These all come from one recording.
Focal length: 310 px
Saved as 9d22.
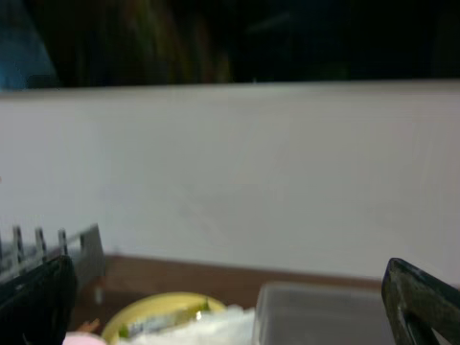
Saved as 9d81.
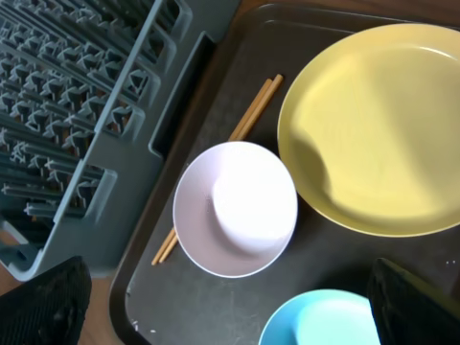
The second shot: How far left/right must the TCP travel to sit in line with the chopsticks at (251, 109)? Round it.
Around 1 inch to the right.

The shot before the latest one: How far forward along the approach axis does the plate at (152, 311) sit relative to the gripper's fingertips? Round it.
11 inches forward.

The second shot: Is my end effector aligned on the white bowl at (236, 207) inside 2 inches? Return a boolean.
False

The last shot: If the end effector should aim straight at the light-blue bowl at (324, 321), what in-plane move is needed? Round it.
3 inches to the right and 6 inches down should do it.

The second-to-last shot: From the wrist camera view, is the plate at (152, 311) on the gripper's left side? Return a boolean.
True

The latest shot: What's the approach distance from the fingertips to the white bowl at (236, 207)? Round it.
Roughly 8 inches.

